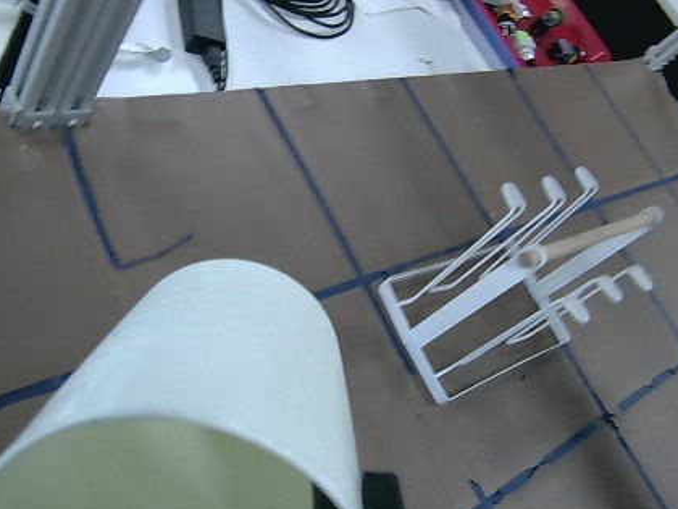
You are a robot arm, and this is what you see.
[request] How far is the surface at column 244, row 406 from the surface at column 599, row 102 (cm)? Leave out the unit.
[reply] 149.9
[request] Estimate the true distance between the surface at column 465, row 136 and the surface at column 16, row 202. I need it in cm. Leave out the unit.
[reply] 68.9
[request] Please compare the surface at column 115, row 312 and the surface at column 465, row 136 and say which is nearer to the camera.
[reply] surface at column 115, row 312
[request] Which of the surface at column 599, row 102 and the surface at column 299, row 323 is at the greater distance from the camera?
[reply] surface at column 599, row 102
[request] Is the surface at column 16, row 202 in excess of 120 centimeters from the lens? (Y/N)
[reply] N
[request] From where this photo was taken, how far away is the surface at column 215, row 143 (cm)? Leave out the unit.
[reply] 80.6
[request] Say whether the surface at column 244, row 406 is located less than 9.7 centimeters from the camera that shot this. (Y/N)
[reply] N
